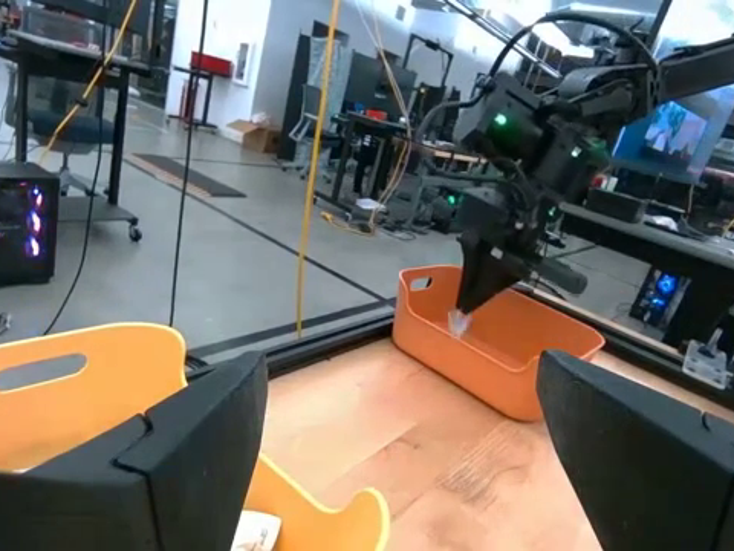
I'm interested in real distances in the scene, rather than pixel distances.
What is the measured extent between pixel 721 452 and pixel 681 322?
112.7 centimetres

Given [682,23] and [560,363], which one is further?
[682,23]

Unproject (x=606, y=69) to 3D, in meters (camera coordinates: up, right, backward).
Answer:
(0.188, 0.218, -0.456)

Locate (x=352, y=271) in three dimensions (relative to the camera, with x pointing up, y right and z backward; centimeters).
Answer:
(2.1, -8.5, -283.9)

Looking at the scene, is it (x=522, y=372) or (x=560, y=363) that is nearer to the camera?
(x=560, y=363)

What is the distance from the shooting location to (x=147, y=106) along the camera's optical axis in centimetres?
492.4

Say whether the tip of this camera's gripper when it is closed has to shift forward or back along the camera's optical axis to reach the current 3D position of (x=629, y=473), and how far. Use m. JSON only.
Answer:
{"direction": "back", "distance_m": 0.033}

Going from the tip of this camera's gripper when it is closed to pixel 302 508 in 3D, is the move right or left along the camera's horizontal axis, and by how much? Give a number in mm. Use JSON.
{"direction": "left", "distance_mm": 38}

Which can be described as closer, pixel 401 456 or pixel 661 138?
pixel 401 456

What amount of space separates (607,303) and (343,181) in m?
2.199

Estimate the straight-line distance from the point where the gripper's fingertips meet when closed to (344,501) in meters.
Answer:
0.237

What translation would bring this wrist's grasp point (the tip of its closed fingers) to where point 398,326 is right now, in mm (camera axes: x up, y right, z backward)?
(-33, 25, -411)

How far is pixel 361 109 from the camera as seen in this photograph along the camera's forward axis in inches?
152.21

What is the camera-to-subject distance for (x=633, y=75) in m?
0.464

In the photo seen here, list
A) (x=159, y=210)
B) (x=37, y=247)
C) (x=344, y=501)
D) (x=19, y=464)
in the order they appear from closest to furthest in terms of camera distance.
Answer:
(x=19, y=464) → (x=344, y=501) → (x=37, y=247) → (x=159, y=210)

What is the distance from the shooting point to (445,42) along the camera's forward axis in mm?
4324

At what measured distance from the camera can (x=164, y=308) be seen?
6.260ft

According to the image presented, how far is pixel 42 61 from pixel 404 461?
7.323 ft

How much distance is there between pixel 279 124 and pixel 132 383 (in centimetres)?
504.5

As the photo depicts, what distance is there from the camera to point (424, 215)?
13.495ft

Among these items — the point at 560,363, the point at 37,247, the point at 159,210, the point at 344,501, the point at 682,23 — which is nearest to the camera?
the point at 560,363

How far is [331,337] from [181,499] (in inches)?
16.69

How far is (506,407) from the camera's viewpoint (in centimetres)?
45.8

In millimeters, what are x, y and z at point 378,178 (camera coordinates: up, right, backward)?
(767, 87, -3932)

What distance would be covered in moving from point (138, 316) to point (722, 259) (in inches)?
69.35

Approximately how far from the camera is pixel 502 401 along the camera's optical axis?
45.9cm

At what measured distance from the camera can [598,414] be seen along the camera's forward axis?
3.30 inches
